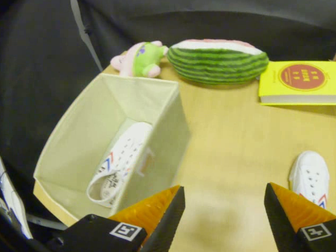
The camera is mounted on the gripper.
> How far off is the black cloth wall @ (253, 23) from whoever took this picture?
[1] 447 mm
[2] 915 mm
1
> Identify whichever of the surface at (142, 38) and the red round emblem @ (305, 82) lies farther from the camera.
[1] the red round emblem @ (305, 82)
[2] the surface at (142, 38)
2
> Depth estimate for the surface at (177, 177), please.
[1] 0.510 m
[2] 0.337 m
2
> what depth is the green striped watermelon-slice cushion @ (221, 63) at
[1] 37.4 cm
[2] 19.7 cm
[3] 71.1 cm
1
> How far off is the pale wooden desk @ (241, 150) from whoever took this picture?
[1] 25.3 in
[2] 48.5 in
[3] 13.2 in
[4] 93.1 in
3
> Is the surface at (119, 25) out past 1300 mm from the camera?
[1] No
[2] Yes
1
